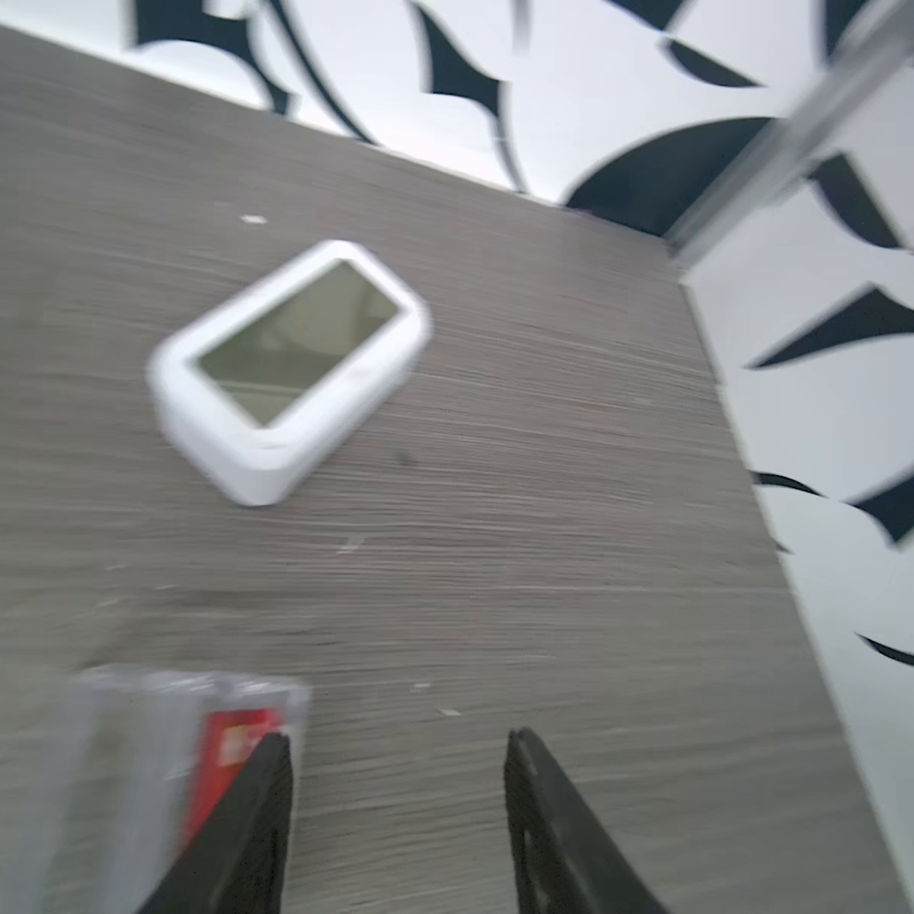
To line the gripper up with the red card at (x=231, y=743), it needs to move 6.5 centimetres left.
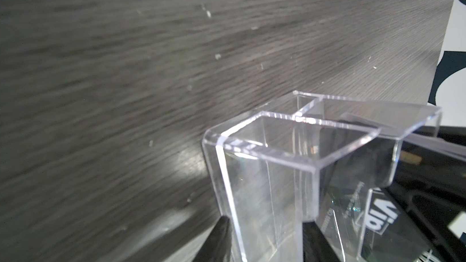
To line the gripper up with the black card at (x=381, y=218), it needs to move 6.1 centimetres right.
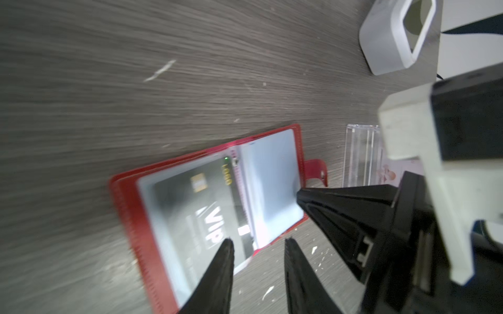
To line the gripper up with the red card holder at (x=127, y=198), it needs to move 7.5 centimetres left.
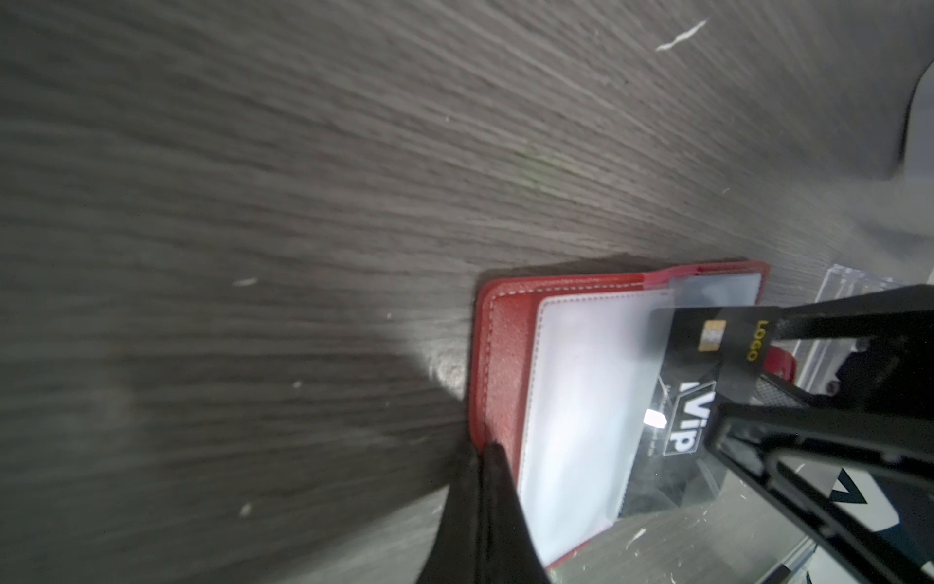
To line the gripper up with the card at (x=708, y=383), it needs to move 8.9 centimetres right.
